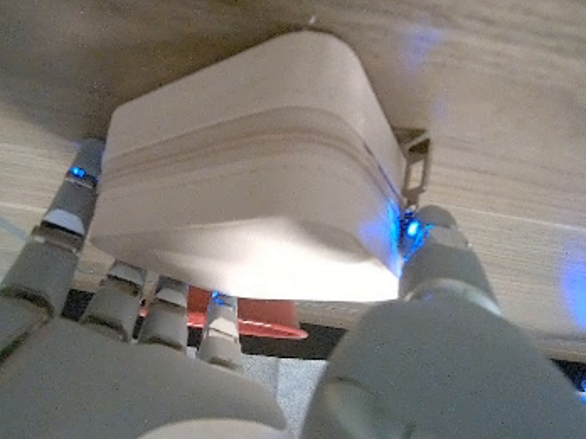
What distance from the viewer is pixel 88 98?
0.131 meters

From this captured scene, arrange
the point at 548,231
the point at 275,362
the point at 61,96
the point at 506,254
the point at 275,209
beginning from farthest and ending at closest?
the point at 275,362 → the point at 506,254 → the point at 548,231 → the point at 61,96 → the point at 275,209

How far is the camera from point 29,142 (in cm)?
16.3

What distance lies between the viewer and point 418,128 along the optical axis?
0.140 meters

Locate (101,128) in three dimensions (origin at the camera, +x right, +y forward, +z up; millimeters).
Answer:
(-81, 149, 35)

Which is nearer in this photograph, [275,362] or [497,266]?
[497,266]

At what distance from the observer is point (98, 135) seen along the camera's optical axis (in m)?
0.154

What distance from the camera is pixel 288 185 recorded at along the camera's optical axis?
0.277 ft

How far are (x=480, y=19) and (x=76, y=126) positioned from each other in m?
0.143

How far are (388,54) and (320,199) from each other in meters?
0.049

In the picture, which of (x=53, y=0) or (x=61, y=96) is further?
(x=61, y=96)

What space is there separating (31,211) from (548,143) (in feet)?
0.990

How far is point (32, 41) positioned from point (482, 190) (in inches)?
7.08

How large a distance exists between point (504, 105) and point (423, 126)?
22 millimetres

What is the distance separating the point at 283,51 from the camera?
0.094 m

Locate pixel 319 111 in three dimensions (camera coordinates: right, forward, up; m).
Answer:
(0.005, 0.089, 0.022)

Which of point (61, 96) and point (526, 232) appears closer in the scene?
point (61, 96)

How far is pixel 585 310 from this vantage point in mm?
387

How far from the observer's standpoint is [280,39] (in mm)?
97

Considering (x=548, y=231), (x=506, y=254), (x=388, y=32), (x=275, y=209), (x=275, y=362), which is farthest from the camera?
(x=275, y=362)

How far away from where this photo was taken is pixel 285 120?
0.290ft

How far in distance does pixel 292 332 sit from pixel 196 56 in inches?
9.37

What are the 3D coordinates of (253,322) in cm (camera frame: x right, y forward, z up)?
(-3.1, 27.9, -7.3)
